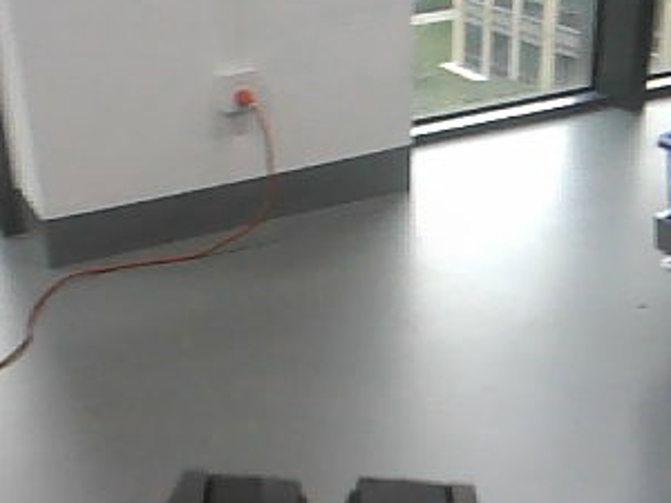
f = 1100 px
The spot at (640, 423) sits 1.77 metres from the camera.
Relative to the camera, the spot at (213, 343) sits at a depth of 2.03 metres.
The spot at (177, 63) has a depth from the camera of 2.32 metres.
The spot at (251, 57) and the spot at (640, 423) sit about 1.14 metres from each other.
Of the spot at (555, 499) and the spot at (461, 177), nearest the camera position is the spot at (555, 499).
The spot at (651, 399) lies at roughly 1.83 metres from the camera.
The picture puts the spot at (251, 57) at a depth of 2.38 metres.
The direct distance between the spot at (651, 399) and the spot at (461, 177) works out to 0.99 metres.
